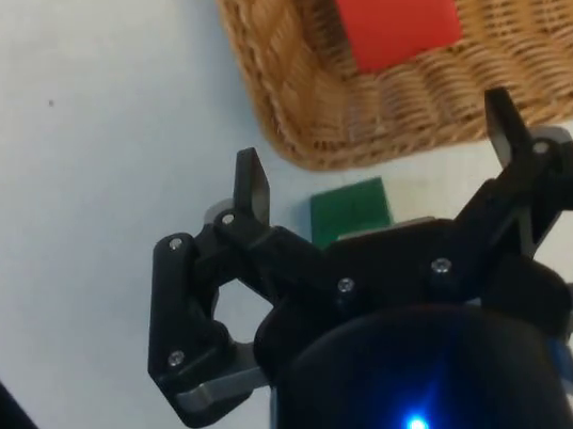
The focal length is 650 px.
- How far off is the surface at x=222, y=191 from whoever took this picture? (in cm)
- 43.1 cm
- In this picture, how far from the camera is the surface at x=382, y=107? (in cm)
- 35.1 cm
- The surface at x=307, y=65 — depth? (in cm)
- 35.3 cm
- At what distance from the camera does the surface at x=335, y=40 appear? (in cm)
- 35.5 cm
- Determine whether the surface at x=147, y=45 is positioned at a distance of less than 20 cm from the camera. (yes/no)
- no
